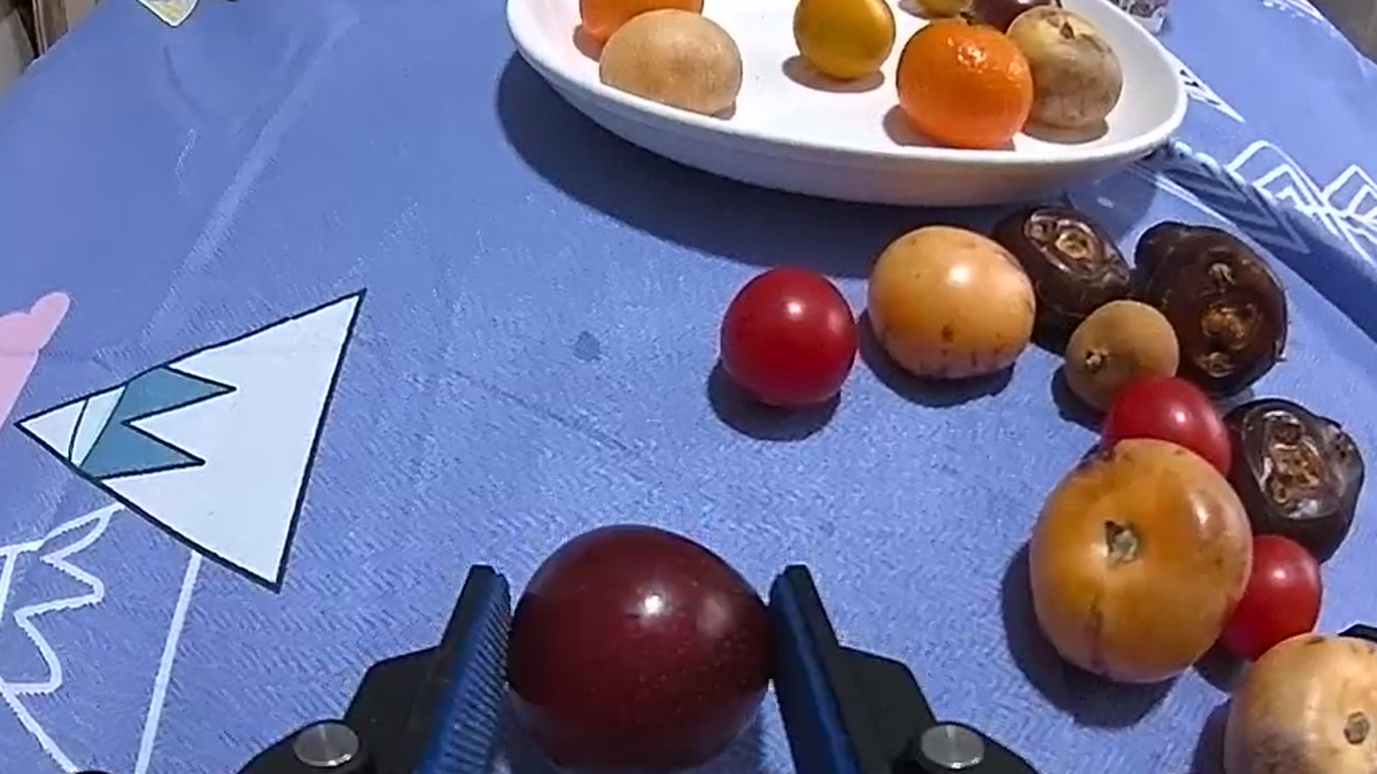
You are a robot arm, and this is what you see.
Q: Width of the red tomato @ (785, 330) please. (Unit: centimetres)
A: 2.9 cm
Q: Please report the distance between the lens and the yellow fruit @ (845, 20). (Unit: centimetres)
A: 26.2 cm
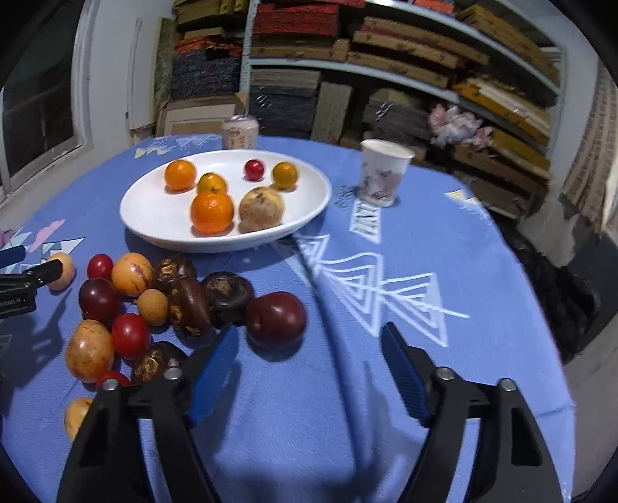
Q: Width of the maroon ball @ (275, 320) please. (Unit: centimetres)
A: 3.7 cm
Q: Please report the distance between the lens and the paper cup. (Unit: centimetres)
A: 27.7 cm
